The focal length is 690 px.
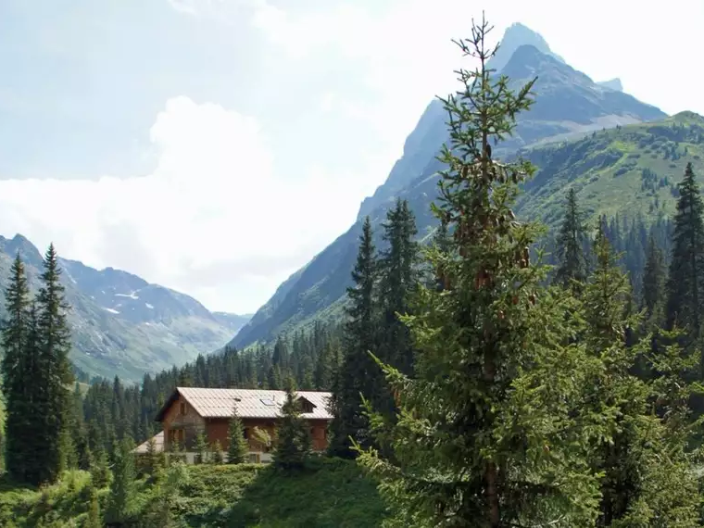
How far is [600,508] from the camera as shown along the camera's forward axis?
56.9 feet

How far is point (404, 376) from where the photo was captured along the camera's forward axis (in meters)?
13.4

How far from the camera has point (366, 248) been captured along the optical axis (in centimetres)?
5875

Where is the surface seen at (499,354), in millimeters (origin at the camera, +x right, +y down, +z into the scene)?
(2676, 1635, 12556)

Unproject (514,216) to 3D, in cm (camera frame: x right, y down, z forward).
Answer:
(307, -90, 1310)

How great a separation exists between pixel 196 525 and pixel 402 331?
20728mm

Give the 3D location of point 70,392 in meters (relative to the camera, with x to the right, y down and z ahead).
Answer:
(-23.44, 10.70, 57.80)

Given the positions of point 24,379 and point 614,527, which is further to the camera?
point 24,379

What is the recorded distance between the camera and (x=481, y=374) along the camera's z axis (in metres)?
12.7

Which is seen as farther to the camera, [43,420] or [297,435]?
[43,420]

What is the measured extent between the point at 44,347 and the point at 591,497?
5390cm

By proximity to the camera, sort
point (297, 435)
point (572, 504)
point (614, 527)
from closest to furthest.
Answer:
1. point (572, 504)
2. point (614, 527)
3. point (297, 435)

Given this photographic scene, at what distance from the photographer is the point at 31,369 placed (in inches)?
2224

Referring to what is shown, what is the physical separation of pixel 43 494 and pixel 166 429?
1550cm

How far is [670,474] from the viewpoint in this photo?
17.0 metres

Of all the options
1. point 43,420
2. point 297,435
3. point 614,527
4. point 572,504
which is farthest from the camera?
point 43,420

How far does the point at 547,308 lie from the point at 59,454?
52440mm

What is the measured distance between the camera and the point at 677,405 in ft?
66.7

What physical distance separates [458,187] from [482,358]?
3.37 m

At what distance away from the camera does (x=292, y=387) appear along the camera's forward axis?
45.7m

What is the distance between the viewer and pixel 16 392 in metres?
56.0

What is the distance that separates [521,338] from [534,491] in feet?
8.65

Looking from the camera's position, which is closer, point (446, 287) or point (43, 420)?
point (446, 287)
